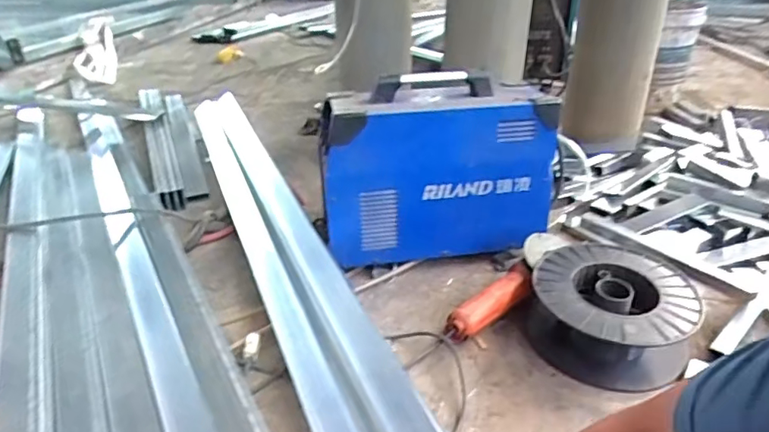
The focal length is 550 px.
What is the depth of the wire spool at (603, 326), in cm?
93.2
